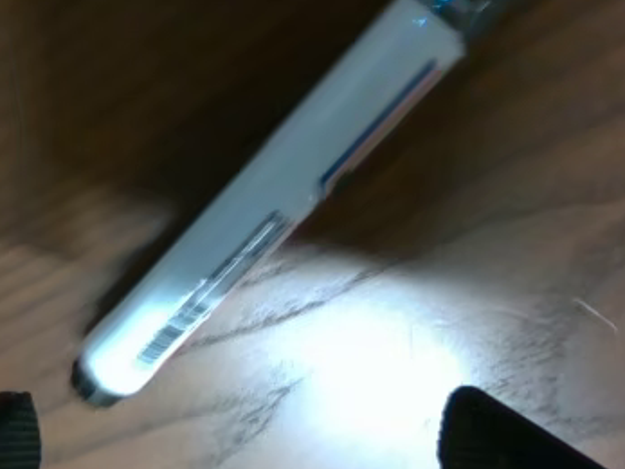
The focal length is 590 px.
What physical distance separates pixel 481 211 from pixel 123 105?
7.6 cm

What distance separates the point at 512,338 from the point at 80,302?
0.311 ft

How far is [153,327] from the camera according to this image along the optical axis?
11.2cm

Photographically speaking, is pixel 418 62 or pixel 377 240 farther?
pixel 377 240

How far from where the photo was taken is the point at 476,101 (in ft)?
0.381

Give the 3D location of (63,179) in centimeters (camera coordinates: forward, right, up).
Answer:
(11.8, -5.3, 1.2)

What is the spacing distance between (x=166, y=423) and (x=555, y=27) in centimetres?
11.7

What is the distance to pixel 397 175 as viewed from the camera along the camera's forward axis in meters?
0.120

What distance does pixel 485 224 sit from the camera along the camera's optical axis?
0.407ft

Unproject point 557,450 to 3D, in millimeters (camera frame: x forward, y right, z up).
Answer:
(79, 31, -27)

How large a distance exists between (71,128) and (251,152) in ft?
0.124

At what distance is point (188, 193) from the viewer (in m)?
0.120

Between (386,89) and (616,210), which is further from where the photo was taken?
(616,210)

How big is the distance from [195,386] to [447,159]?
7.5cm

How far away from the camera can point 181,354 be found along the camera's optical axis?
0.131 metres

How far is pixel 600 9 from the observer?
112 mm

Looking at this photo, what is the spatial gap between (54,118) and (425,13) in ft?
0.243

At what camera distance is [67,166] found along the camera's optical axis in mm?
117

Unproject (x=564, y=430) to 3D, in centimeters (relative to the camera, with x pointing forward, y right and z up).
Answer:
(13.9, 5.5, -4.3)

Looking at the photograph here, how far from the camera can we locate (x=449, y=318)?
0.426 ft
